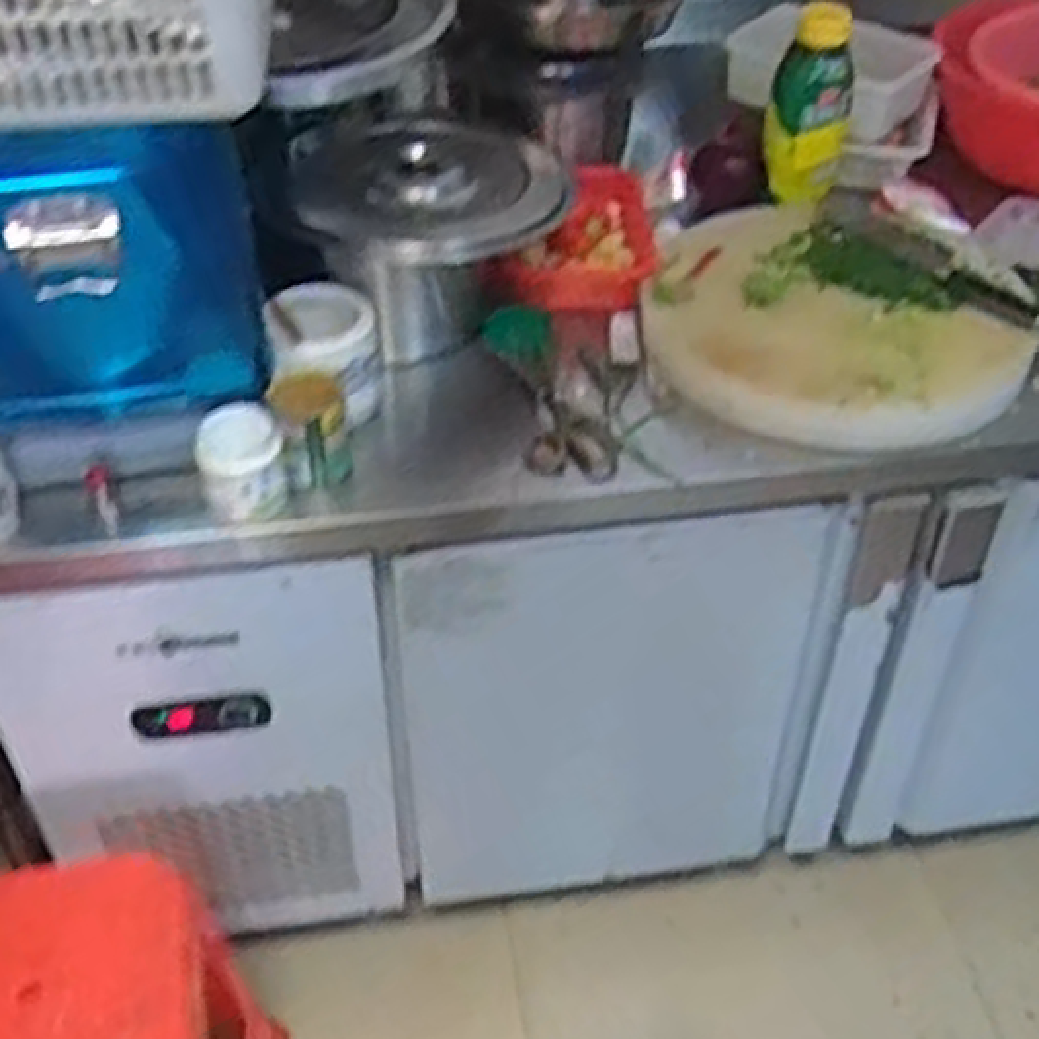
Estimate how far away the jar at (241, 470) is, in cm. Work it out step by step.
Edge pixels: (239, 402), (239, 523)
Real span ≈ 10.5 cm
Span in pixels = 523 - 402 = 121 px
Focal length ≈ 1280 px
Distance = focal length * real span / span in pixels = 1280 * 10.5 / 121 = 111.1 cm
